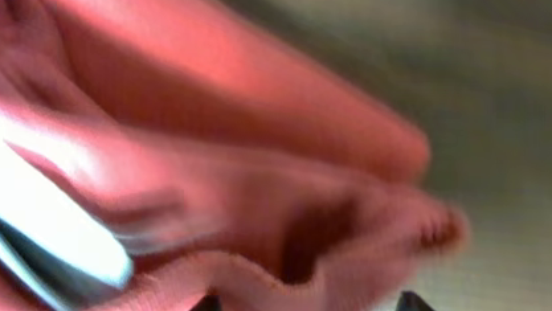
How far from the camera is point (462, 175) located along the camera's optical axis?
0.120 m

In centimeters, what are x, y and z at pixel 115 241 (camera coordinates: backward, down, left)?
(-10.2, 2.0, 3.7)

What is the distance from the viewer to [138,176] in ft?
0.331

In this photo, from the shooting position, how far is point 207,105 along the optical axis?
11.9 centimetres

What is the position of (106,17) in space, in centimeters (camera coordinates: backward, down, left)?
(-11.7, -3.6, 4.4)

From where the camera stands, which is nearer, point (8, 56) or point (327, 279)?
point (327, 279)

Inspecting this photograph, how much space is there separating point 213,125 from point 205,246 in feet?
0.113

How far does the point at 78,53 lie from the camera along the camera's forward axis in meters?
0.121

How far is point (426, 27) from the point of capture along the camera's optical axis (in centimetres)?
11.7

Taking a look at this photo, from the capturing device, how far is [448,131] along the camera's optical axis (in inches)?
4.70

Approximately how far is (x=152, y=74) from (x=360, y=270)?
7.5cm

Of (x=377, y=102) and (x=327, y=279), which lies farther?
(x=377, y=102)

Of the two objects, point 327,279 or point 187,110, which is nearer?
point 327,279

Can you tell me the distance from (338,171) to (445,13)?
5.3 centimetres

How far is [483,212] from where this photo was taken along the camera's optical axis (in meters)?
0.120

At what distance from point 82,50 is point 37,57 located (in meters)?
0.012

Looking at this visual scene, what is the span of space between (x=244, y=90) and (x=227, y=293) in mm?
52

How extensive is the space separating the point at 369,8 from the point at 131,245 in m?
0.087

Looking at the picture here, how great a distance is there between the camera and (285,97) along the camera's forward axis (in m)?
0.115

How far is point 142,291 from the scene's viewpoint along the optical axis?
0.098 m

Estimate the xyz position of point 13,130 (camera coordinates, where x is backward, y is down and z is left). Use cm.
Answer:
(-10.2, -0.6, 6.0)
